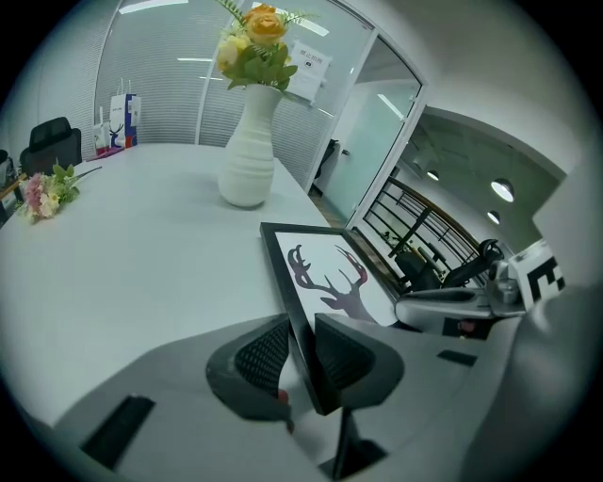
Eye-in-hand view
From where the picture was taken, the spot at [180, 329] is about 9.0 cm away.
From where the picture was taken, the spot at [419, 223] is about 138.7 cm away.
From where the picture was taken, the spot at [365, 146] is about 179.8 cm away.
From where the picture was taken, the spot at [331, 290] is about 14.2 cm away.
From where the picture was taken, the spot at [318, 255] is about 16.5 cm away.
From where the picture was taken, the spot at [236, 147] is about 17.6 cm away.
